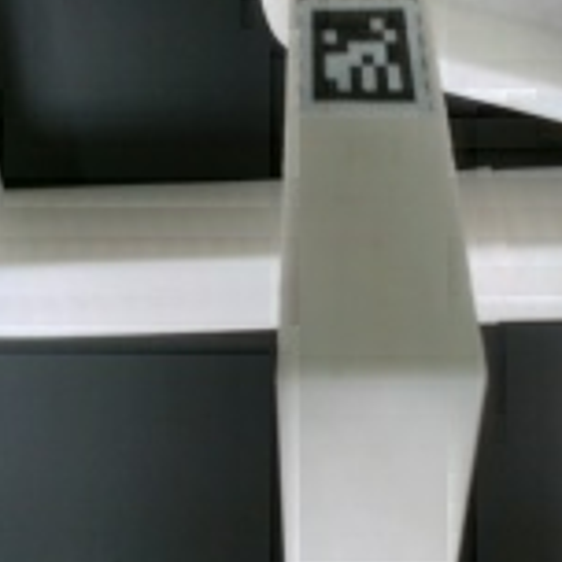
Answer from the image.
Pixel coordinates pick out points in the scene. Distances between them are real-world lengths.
(1) What distance is there between the spot at [16, 205] and the spot at [427, 364]?
Solution: ~0.211 metres
(2) Can you estimate how far the spot at [271, 183] is from the spot at [545, 449]?
Solution: ~0.162 metres
(3) Tell me the distance between the spot at [293, 24] and the spot at [216, 12].
Solution: ~0.098 metres
